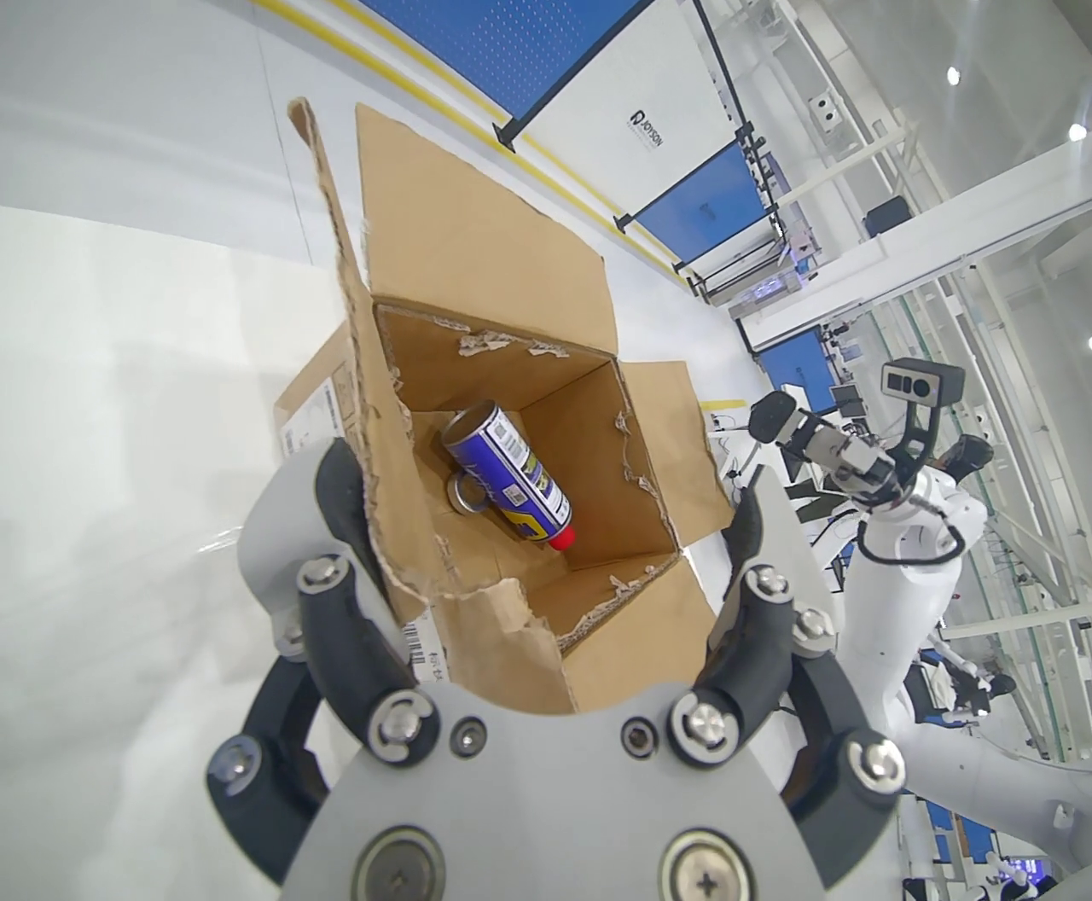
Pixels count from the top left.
**Which of these two is further from the camera: the can at pixel (483,439), the brown cardboard box? Format: JSON**
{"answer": "can"}

**Looking at the picture, what's the actual width of the can at pixel (483,439), in meters? Format: JSON**
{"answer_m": 0.065}

